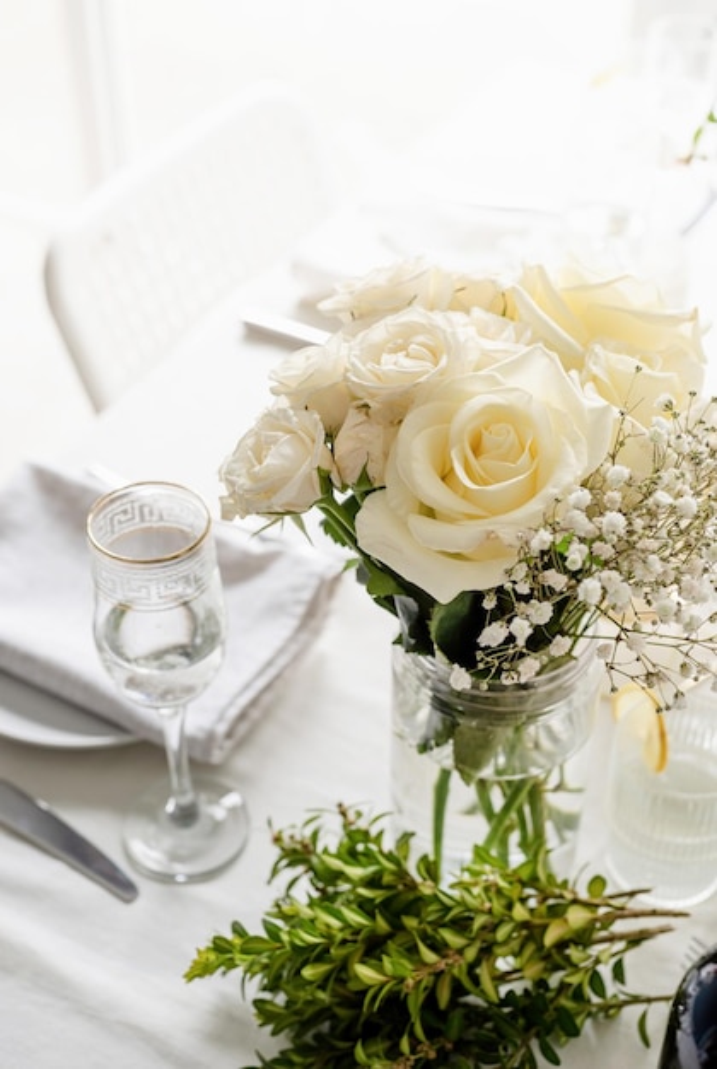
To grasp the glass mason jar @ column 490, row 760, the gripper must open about 8.8 centimeters.
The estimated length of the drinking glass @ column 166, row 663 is 18.7 centimeters.
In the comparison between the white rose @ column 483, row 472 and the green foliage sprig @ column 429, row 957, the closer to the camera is the white rose.
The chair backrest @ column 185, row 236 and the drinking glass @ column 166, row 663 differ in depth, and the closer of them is the drinking glass.
